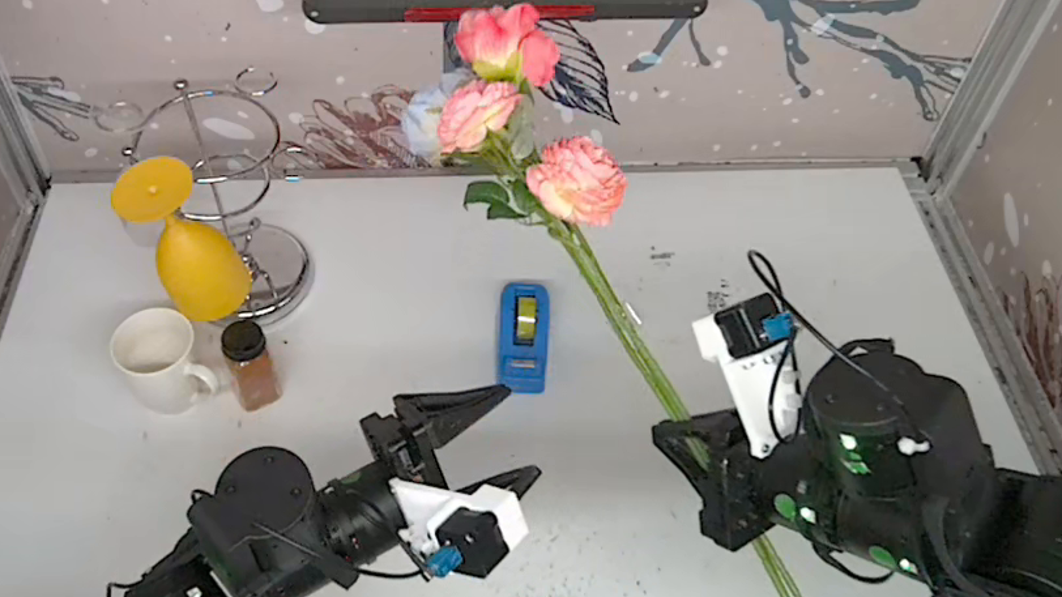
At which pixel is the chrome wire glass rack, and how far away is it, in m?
(225, 128), 1.225 m
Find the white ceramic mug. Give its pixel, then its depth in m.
(153, 348), 0.991 m
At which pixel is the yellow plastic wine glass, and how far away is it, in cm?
(200, 272), 92.1 cm
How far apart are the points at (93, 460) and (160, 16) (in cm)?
50.6
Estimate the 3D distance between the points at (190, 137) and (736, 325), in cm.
58.3
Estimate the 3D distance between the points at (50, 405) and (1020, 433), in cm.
103.3
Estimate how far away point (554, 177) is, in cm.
69.9
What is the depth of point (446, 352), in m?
1.056
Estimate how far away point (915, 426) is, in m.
0.455
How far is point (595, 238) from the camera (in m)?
0.714
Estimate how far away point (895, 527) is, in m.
0.505
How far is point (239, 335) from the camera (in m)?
0.962
